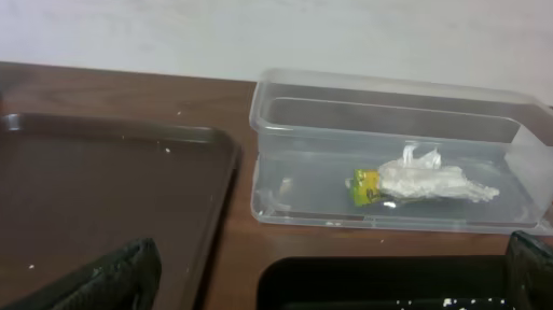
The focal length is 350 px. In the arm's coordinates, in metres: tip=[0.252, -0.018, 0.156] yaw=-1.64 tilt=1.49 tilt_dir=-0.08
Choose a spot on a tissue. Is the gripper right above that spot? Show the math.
Tissue: at (436, 182)
Going straight down, the gripper lands: below the picture
Error right in the picture ≈ 0.115 m
Error up in the picture ≈ 0.202 m
Picture right, in the arm's axes = (cos(yaw), sin(yaw)) = (cos(-1.64), sin(-1.64)) = (-0.069, -0.998)
Picture up, in the arm's axes = (-sin(yaw), cos(yaw)) = (0.998, -0.069)
Move = error right × picture right + error up × picture up = 0.115 × (-0.069, -0.998) + 0.202 × (0.998, -0.069) = (0.194, -0.129) m
New position = tip + move = (0.252, -0.018) + (0.194, -0.129) = (0.446, -0.147) m
Length of the move = √(0.194² + (-0.129)²) = 0.233 m
Lined up (within 0.02 m)? 0.233 ≥ 0.02, so no
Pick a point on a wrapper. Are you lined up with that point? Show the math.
Wrapper: at (364, 186)
Going straight down, the gripper lands: below the picture
Error right in the picture ≈ 0.049 m
Error up in the picture ≈ 0.203 m
Picture right, in the arm's axes = (cos(yaw), sin(yaw)) = (cos(-1.64), sin(-1.64)) = (-0.069, -0.998)
Picture up, in the arm's axes = (-sin(yaw), cos(yaw)) = (0.998, -0.069)
Move = error right × picture right + error up × picture up = 0.049 × (-0.069, -0.998) + 0.203 × (0.998, -0.069) = (0.199, -0.063) m
New position = tip + move = (0.252, -0.018) + (0.199, -0.063) = (0.451, -0.081) m
Length of the move = √(0.199² + (-0.063)²) = 0.209 m
Lined up (within 0.02 m)? 0.209 ≥ 0.02, so no
